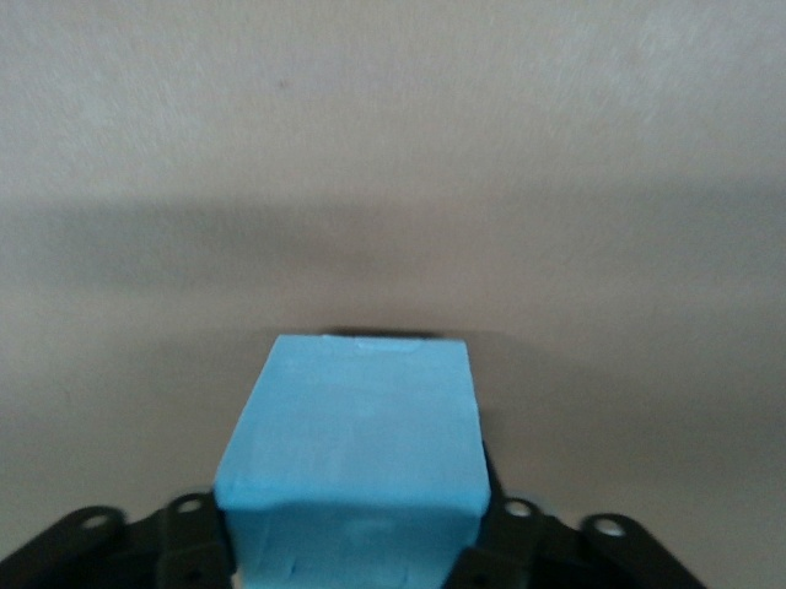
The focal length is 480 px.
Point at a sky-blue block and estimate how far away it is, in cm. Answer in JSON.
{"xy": [353, 475], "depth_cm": 12.0}
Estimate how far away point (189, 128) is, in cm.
16.0
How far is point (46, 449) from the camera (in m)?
0.204
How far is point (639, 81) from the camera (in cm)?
15.0
